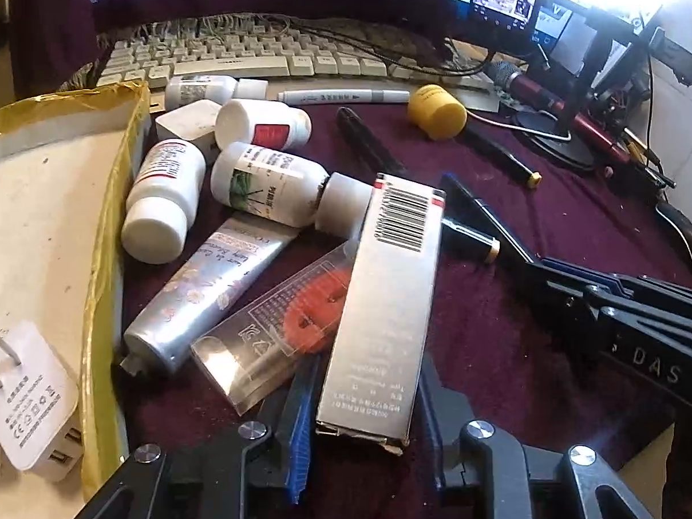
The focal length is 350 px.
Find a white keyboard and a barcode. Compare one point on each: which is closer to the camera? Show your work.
White keyboard: pixel (288, 58), depth ≈ 28.1 cm
Barcode: pixel (403, 213), depth ≈ 12.3 cm
Depths: 12.3 < 28.1
Closer: barcode
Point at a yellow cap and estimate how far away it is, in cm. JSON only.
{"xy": [434, 110], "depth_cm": 24.5}
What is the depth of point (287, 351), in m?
0.12
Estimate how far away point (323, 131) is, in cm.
24.2
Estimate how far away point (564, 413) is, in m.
0.13
